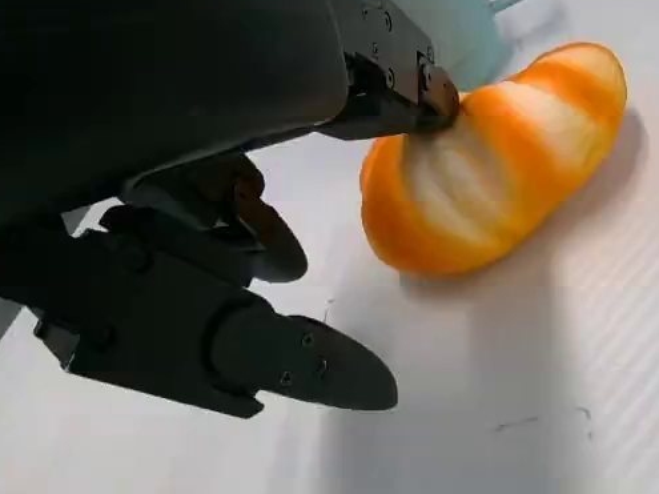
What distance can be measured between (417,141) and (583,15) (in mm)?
166

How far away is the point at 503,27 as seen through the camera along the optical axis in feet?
1.023

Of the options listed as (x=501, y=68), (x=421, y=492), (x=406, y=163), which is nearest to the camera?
(x=421, y=492)

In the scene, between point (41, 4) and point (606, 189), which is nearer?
point (41, 4)

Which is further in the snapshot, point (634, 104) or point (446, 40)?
point (446, 40)

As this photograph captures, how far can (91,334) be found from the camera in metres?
0.089

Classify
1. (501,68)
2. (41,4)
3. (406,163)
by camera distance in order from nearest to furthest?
(41,4) → (406,163) → (501,68)

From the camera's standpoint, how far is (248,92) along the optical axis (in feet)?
0.233

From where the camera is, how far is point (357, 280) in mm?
236

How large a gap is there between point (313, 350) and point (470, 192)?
80mm

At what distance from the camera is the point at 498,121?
0.539 ft

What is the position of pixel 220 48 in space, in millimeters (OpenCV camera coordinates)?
(-14, -26, 68)

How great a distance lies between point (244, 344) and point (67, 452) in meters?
0.242

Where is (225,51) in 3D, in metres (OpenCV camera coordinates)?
(-0.013, -0.025, 0.068)

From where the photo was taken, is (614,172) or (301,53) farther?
(614,172)

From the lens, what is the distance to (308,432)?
19.6 cm

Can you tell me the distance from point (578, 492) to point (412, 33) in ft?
0.417

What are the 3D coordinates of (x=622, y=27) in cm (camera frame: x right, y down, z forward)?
(13.9, -10.5, 24.0)

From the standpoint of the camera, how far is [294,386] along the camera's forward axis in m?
0.115

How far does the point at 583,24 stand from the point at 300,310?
20.5 centimetres

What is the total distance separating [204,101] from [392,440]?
0.447 feet

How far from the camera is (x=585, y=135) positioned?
0.538 feet

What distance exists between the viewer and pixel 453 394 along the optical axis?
0.167 meters
